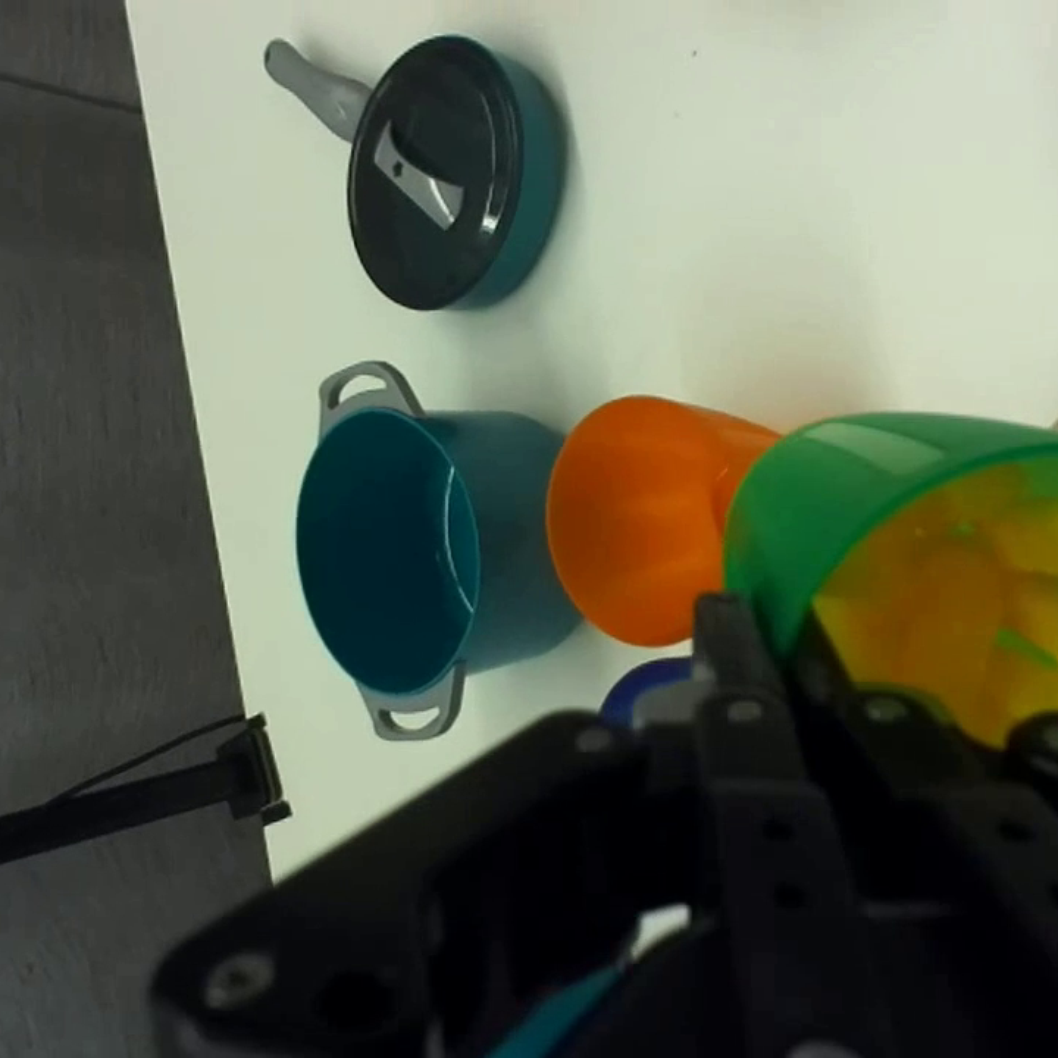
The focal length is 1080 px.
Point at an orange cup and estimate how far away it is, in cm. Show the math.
Position in the image: (653, 465)
Edges: (599, 627), (684, 405)
Apparent size = sqrt((684 - 599)^2 + (627 - 405)^2) = 238 px
Physical size: about 8.1 cm
Depth = focal length * physical size / apparent size = 1080 * 8.1 / 238 = 36.8 cm
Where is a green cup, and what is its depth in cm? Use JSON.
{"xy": [850, 468], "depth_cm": 17.1}
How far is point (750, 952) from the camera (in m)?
0.080
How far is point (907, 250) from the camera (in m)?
0.353
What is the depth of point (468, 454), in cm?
40.4
